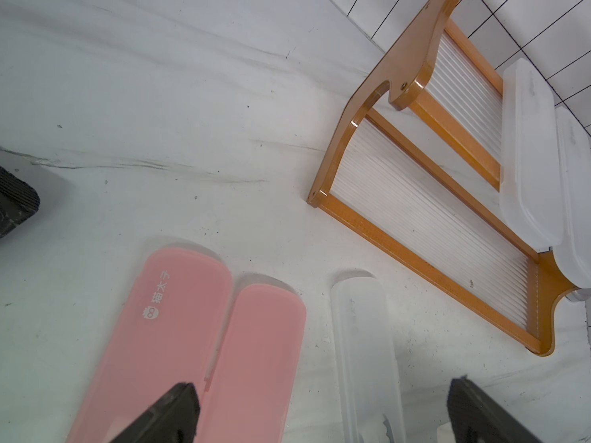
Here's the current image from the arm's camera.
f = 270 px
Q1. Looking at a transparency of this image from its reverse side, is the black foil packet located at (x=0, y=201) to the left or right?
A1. Right.

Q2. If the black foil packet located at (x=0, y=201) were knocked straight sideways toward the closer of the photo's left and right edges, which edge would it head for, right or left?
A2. Left.

